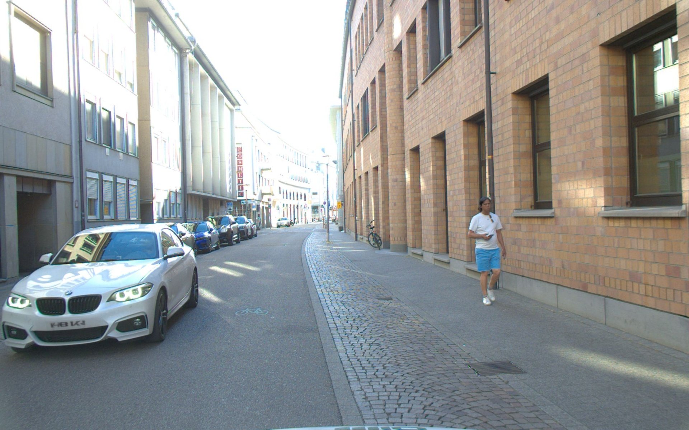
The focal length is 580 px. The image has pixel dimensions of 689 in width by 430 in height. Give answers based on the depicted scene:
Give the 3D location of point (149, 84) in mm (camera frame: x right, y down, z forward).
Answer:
(-10006, -6067, 28891)

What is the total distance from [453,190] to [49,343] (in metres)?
10.1

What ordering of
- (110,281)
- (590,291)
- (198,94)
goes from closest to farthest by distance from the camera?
(110,281), (590,291), (198,94)

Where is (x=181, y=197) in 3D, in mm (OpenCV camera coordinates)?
(-10198, -781, 35058)

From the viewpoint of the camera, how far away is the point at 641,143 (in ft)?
24.5

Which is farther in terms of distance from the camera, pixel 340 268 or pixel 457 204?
pixel 340 268

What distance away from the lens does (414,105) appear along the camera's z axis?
1860cm

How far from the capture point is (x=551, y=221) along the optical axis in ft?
30.1

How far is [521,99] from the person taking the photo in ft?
34.5

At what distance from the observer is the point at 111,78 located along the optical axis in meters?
22.9

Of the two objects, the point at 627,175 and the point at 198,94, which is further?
the point at 198,94

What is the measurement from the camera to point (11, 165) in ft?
49.4

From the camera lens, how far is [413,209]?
19439 mm

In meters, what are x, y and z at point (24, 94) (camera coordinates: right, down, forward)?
(-8.92, -3.06, 15.87)

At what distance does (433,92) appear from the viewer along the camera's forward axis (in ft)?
52.9

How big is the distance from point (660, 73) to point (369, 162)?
68.1 ft

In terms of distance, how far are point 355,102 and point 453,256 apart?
2019cm

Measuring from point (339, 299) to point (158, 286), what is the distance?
4.30 m

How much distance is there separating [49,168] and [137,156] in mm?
8889

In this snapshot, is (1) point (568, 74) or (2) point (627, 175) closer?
(2) point (627, 175)

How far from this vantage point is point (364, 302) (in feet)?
33.9

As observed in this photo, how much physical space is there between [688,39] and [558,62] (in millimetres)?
2879

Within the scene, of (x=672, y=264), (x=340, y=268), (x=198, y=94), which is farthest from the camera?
(x=198, y=94)
